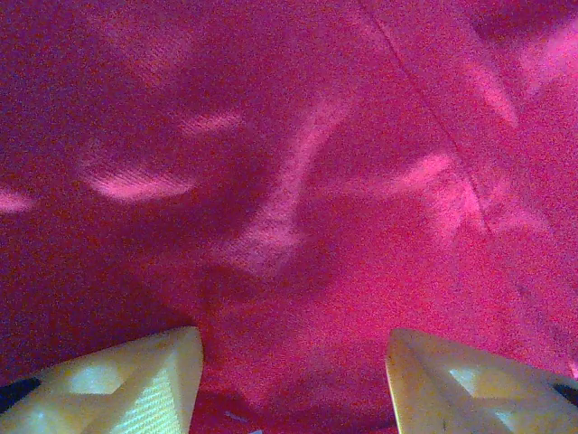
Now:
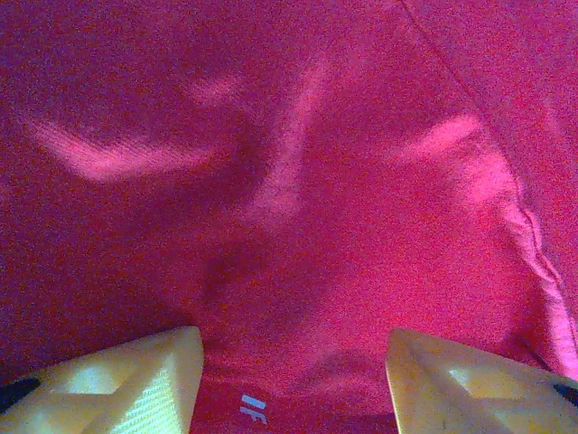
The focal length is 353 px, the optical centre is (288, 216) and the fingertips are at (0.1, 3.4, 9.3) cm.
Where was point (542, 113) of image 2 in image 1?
[507, 149]
